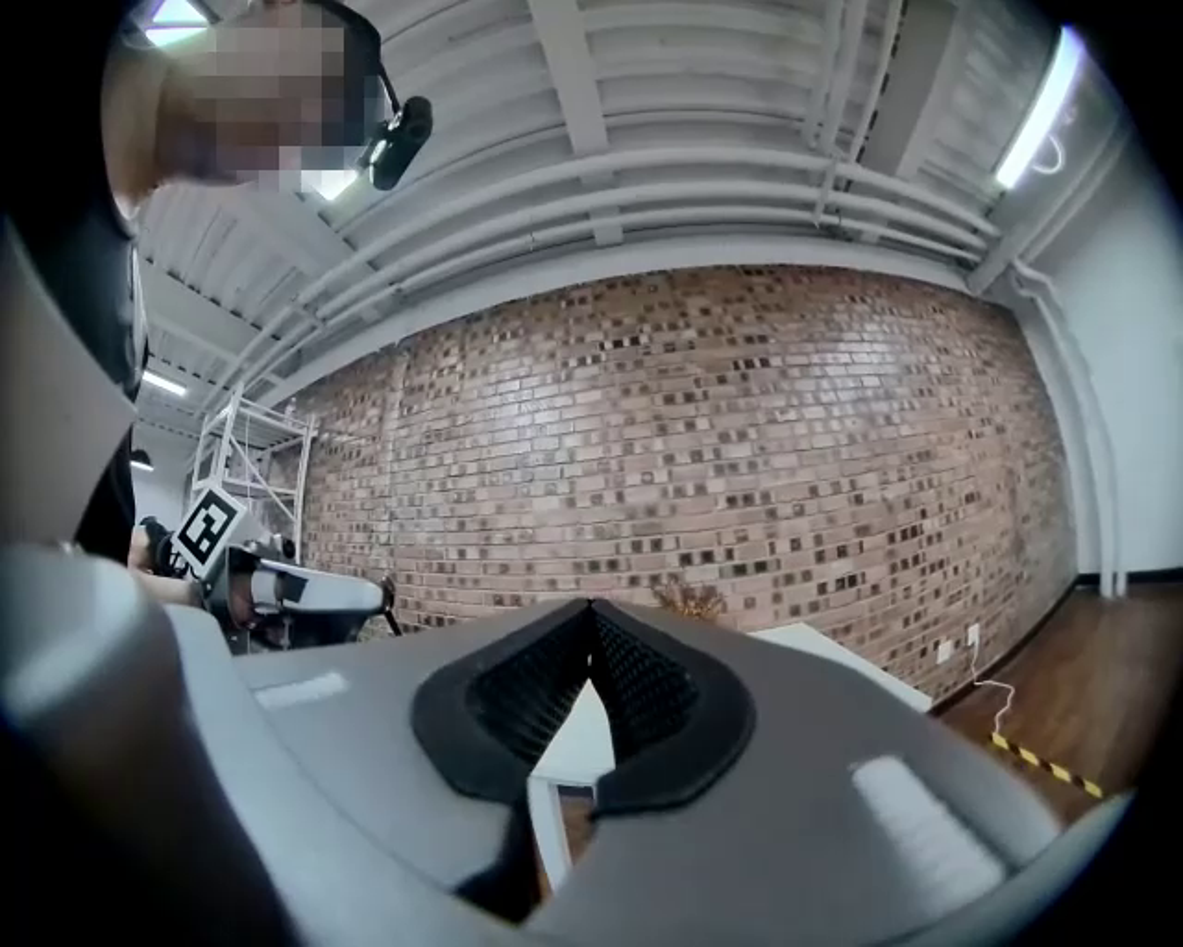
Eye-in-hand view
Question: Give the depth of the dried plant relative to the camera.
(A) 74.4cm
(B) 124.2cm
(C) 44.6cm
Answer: (A)

